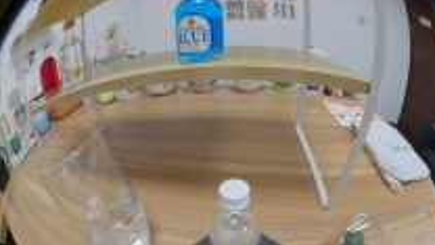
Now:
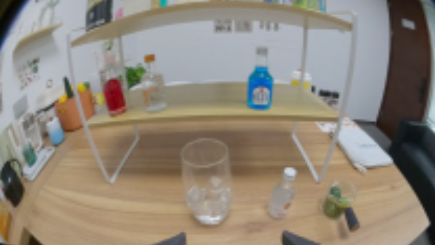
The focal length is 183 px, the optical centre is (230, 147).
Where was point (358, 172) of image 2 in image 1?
[390, 190]
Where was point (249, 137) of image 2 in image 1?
[233, 127]
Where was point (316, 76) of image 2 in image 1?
hidden
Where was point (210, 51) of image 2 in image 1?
hidden
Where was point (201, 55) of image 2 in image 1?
hidden
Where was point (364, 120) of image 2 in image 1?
[386, 121]
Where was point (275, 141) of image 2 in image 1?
[268, 134]
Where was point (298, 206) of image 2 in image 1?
out of view
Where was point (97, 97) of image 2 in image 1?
hidden
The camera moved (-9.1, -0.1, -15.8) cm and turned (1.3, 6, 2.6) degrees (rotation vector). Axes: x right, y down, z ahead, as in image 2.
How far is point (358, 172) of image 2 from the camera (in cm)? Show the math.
In image 1: (390, 190)
Lens distortion: too large to triangulate
Depth by eye ≈ 38.5 cm
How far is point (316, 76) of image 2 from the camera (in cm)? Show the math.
In image 1: hidden, so can't triangulate
Depth by eye ≈ 197.0 cm
